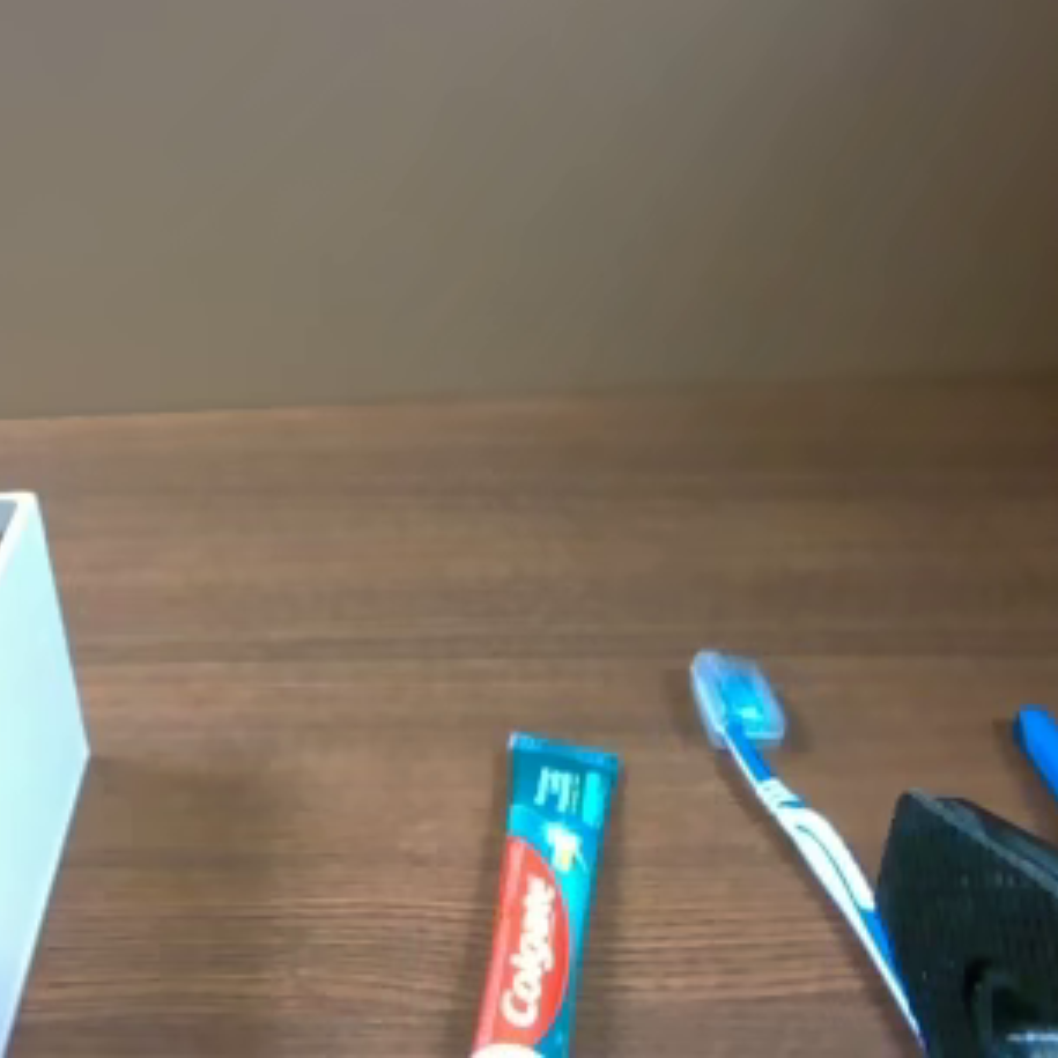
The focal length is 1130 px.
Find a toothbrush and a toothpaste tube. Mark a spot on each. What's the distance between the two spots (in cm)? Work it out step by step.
Toothbrush: pixel (740, 709), depth ≈ 37.2 cm
Toothpaste tube: pixel (563, 775), depth ≈ 34.8 cm
Gap in the image plane ≈ 6.4 cm
Depth gap = 37.2 - 34.8 = 2.4 cm
Distance = sqrt(gap in the image plane^2 + depth gap^2) = sqrt(6.4^2 + 2.4^2) = 6.8 cm
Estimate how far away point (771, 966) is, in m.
0.294
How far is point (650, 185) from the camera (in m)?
0.582
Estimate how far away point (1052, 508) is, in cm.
49.8
